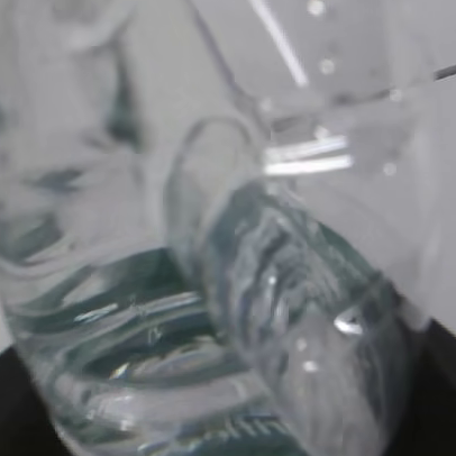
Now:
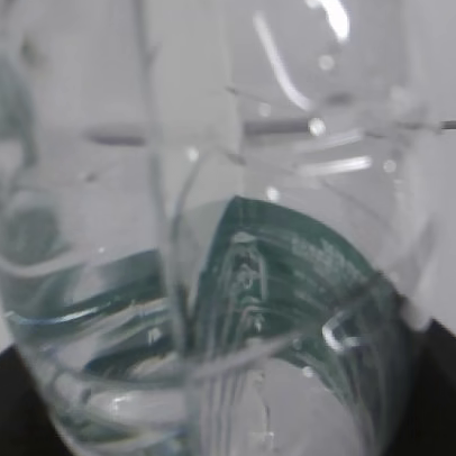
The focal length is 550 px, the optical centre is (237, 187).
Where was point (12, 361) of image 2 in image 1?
on the gripper
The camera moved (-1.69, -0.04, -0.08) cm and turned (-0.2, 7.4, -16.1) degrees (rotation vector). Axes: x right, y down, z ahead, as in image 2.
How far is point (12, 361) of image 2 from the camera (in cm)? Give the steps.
Match in image 1: it moves with the camera, so can't triangulate
Estimated depth ≈ 8.4 cm
